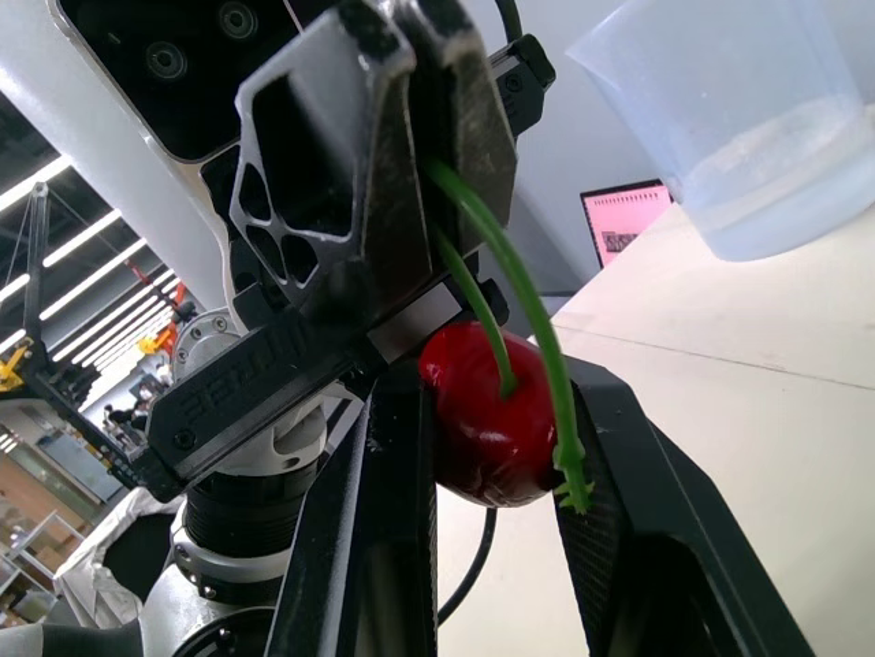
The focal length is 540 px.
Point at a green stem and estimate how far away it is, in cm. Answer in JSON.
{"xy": [447, 252], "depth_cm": 7.4}
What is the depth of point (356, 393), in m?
0.113
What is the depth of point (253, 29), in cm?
11.6
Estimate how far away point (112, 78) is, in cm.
11.0
